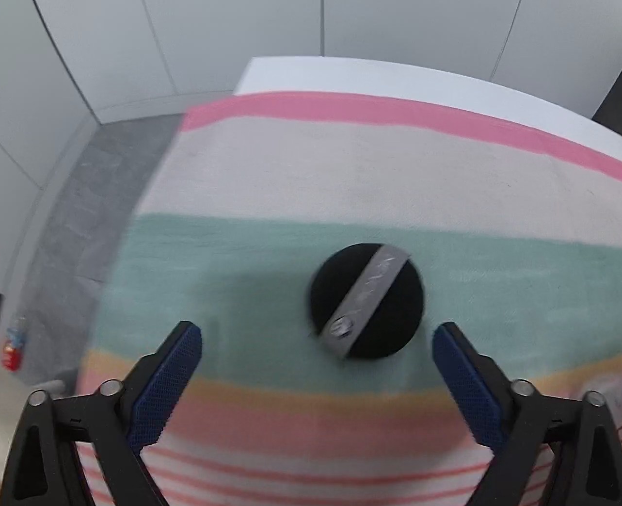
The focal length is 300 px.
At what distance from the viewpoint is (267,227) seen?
15.7 centimetres

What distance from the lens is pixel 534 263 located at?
144 millimetres

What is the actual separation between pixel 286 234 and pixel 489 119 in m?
0.193

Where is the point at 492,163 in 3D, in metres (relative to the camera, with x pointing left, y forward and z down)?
(-0.128, 0.175, -0.062)

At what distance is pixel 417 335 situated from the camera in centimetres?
13.2

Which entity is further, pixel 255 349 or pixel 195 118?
pixel 195 118

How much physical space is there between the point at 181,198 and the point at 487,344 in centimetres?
19.0

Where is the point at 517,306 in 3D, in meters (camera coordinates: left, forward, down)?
(-0.113, 0.134, 0.030)

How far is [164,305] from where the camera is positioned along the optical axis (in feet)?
0.458

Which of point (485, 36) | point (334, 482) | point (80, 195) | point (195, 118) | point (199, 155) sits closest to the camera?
point (334, 482)

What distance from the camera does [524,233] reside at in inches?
5.98

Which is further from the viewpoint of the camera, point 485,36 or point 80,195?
point 80,195

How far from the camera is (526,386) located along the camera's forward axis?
64 mm

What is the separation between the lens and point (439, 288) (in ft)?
0.462

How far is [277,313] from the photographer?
0.138 m

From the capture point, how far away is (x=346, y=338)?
12.1 cm

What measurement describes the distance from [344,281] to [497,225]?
105mm

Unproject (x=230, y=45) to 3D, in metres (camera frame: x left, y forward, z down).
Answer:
(0.216, 0.628, -0.545)

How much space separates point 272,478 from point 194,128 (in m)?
0.224

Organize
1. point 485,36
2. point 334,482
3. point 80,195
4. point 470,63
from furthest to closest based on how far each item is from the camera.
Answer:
point 80,195
point 470,63
point 485,36
point 334,482

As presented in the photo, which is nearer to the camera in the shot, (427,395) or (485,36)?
(427,395)

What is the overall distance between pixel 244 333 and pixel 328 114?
15.4 centimetres

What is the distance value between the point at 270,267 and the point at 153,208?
87mm
